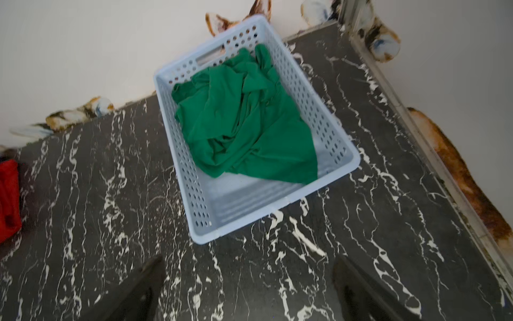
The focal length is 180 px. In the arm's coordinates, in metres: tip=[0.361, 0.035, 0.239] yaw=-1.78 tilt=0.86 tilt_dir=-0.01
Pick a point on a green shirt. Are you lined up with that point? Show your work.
Green shirt: at (244, 119)
Where the gripper would land, going straight down: (280, 247)
Gap right in the picture ≈ -0.060 m
Gap up in the picture ≈ 0.222 m
Picture right, in the arm's axes = (cos(yaw), sin(yaw)) = (cos(-1.78), sin(-1.78)) = (-0.208, -0.978)
Picture up, in the arm's axes = (-sin(yaw), cos(yaw)) = (0.978, -0.208)
Move = gap right × picture right + gap up × picture up = -0.060 × (-0.208, -0.978) + 0.222 × (0.978, -0.208) = (0.230, 0.013) m
New position = tip + move = (0.361, 0.035) + (0.230, 0.013) = (0.591, 0.048) m
Length of the move = √(0.230² + 0.013²) = 0.230 m
Lined up (within 0.02 m)? 0.230 ≥ 0.02, so no
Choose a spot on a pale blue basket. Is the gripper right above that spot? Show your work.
Pale blue basket: at (169, 116)
Where the gripper would land, going straight down: (280, 247)
Gap right in the picture ≈ -0.199 m
Gap up in the picture ≈ 0.218 m
Picture right, in the arm's axes = (cos(yaw), sin(yaw)) = (cos(-1.78), sin(-1.78)) = (-0.208, -0.978)
Picture up, in the arm's axes = (-sin(yaw), cos(yaw)) = (0.978, -0.208)
Move = gap right × picture right + gap up × picture up = -0.199 × (-0.208, -0.978) + 0.218 × (0.978, -0.208) = (0.255, 0.149) m
New position = tip + move = (0.361, 0.035) + (0.255, 0.149) = (0.616, 0.184) m
Length of the move = √(0.255² + 0.149²) = 0.295 m
Lined up (within 0.02 m)? 0.295 ≥ 0.02, so no
